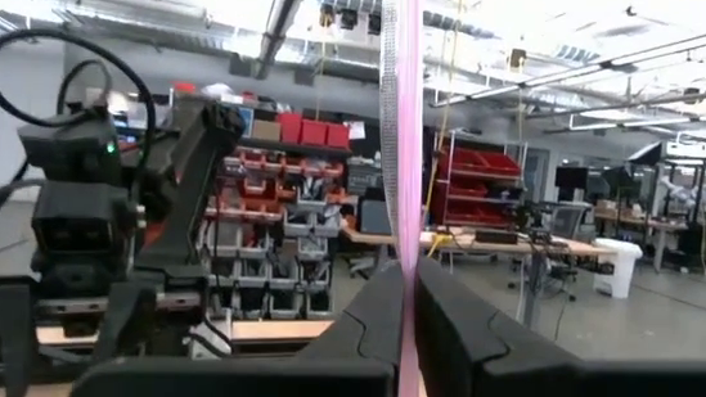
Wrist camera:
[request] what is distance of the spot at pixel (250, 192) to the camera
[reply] about 2.17 meters
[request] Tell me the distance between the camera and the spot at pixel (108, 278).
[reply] about 0.32 meters
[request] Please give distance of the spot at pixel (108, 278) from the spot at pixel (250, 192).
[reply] about 1.89 meters
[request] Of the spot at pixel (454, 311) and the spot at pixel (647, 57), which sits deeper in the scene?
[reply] the spot at pixel (647, 57)
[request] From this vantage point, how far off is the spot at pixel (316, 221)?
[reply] about 2.19 meters
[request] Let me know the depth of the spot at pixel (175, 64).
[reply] about 4.87 meters
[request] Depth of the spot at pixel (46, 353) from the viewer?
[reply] about 0.50 meters
